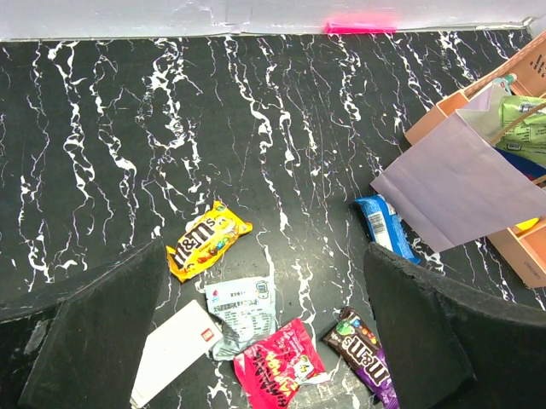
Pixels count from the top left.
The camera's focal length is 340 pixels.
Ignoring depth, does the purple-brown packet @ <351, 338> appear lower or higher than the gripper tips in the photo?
lower

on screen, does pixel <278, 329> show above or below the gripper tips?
below

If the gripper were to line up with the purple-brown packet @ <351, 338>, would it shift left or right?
right

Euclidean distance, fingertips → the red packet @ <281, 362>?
30.9 cm

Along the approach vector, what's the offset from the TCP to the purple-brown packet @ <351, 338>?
6.5 cm

